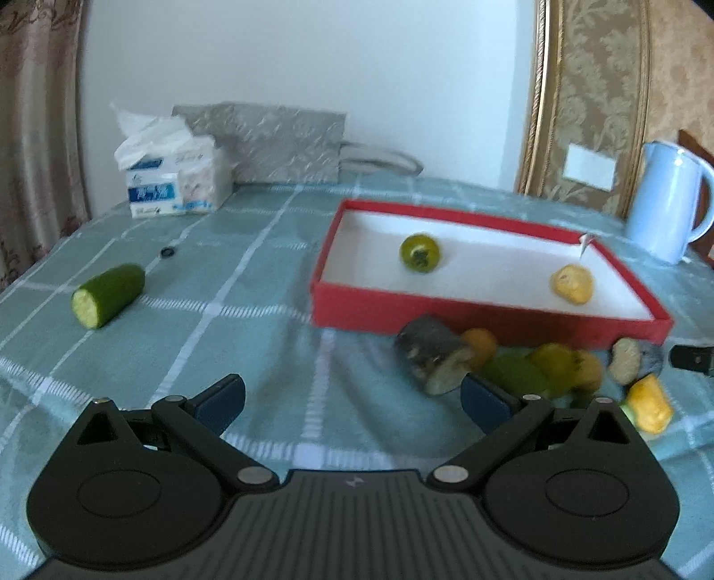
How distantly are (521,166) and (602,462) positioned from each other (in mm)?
788

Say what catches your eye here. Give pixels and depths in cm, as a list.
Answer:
- green round fruit (419, 252): 27.7 cm

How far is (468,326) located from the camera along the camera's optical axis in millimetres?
209

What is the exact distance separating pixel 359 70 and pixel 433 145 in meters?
0.26

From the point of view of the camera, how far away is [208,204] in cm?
39.0

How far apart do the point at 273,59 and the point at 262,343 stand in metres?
0.76

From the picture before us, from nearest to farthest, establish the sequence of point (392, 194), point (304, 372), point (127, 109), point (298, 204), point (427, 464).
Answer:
point (427, 464) < point (304, 372) < point (298, 204) < point (392, 194) < point (127, 109)

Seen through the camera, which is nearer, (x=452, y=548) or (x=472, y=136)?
(x=452, y=548)

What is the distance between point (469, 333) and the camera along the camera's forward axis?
194mm

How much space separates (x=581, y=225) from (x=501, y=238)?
300mm

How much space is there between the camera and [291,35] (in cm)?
61.2

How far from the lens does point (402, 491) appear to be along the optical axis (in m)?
0.06

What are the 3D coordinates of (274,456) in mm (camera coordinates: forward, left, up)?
(138, 37, -73)

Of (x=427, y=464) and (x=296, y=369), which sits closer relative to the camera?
(x=427, y=464)

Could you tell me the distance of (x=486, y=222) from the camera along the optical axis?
0.36m

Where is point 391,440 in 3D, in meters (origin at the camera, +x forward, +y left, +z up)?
(0.151, -0.018, -0.070)

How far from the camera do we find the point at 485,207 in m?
0.51

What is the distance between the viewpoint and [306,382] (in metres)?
0.18
